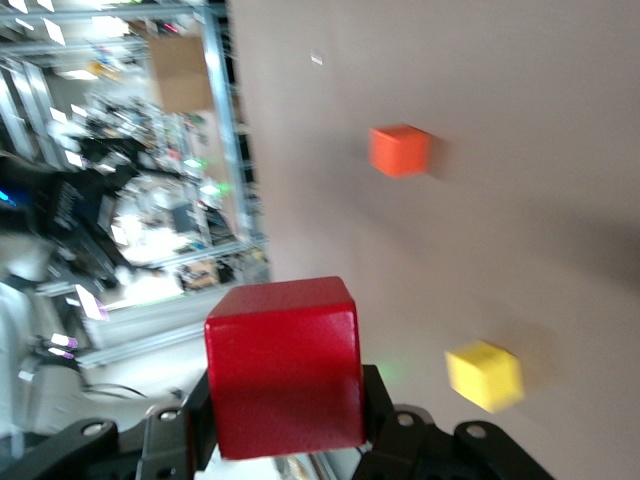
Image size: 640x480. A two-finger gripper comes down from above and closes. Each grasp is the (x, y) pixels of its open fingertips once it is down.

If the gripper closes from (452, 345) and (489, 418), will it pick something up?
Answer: No

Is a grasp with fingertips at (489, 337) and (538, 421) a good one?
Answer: No

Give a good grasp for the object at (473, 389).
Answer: [[465, 336], [509, 413]]

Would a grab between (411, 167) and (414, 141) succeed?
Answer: No

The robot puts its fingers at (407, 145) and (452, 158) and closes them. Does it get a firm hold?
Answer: No

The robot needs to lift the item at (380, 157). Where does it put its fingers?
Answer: [[400, 179], [409, 117]]

